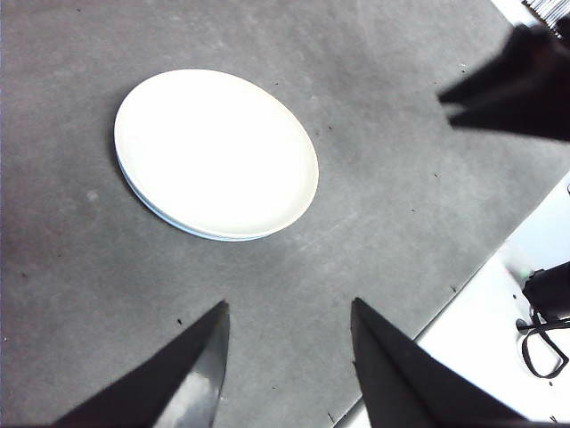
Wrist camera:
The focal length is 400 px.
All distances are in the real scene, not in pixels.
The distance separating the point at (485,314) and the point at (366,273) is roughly 16.7cm.
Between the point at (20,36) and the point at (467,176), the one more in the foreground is the point at (20,36).
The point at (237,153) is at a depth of 43.7cm.
